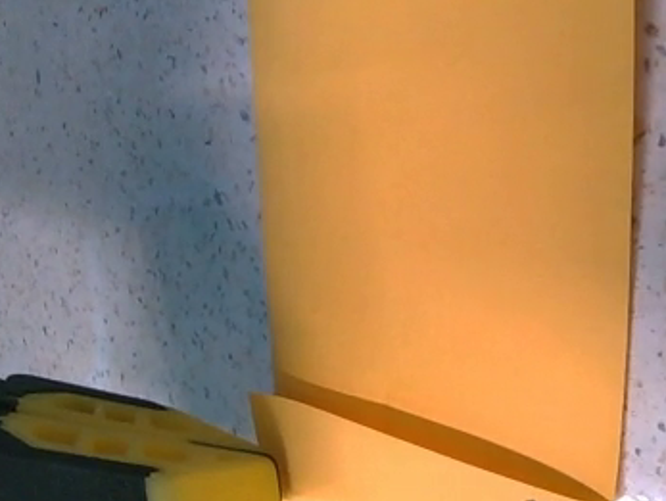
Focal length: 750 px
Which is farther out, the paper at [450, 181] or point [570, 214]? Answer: the paper at [450, 181]
